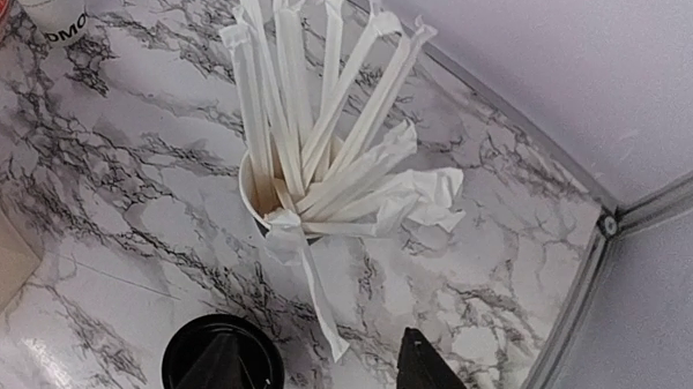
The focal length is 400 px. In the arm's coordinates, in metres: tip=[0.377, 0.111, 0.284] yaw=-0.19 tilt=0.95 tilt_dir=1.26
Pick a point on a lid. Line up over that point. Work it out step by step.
Lid: pixel (260, 361)
Spot straight below the gripper: (273, 347)
Offset right in the image ≈ -0.008 m
Offset up in the image ≈ -0.011 m
Image right, in the arm's axes = (cos(yaw), sin(yaw)) = (cos(-0.19), sin(-0.19)) = (0.982, -0.189)
Image up, in the arm's axes = (-sin(yaw), cos(yaw)) = (0.189, 0.982)
Move = offset right · image right + offset up · image up = -0.008 · (0.982, -0.189) + (-0.011) · (0.189, 0.982) = (-0.010, -0.009) m
Target = tip + move = (0.377, 0.111) + (-0.010, -0.009) = (0.367, 0.102) m
Distance to move = √((-0.010)² + (-0.009)²) = 0.013 m
Lined up already (within 0.02 m)? 0.013 < 0.02, so yes
